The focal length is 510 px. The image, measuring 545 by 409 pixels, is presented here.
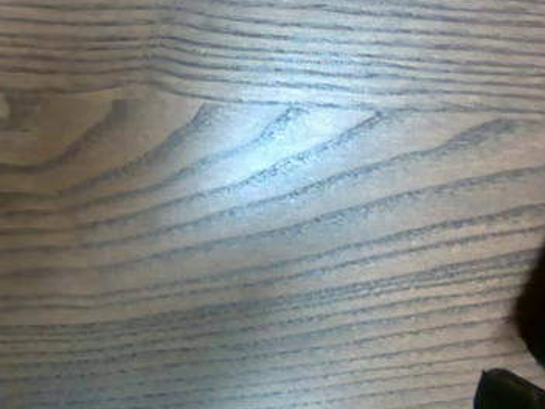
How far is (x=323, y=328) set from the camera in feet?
0.645

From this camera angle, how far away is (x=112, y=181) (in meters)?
0.176

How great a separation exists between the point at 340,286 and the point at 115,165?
0.313 ft

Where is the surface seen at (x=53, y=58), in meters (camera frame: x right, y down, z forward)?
(-0.075, -0.050, 0.168)

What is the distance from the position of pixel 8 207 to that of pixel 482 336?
0.619 ft

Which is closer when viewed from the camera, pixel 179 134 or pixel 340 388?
pixel 179 134

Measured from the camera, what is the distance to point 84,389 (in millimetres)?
182

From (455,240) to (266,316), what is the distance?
0.263ft

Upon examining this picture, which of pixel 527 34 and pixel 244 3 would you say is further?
pixel 527 34

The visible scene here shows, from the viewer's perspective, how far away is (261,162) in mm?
185

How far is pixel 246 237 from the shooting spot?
18.7 centimetres

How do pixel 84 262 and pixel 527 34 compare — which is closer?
pixel 84 262

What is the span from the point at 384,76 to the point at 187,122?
7.5 cm

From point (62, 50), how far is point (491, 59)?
157 millimetres

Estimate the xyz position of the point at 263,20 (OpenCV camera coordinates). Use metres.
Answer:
(-0.004, -0.065, 0.180)

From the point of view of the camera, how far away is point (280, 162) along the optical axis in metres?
0.186

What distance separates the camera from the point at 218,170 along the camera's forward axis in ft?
0.598

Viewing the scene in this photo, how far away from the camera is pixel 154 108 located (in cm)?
17.6

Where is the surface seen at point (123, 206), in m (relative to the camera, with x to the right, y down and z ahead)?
(-0.053, 0.001, 0.177)

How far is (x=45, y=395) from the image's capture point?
0.588 ft

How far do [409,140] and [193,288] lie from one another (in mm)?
98
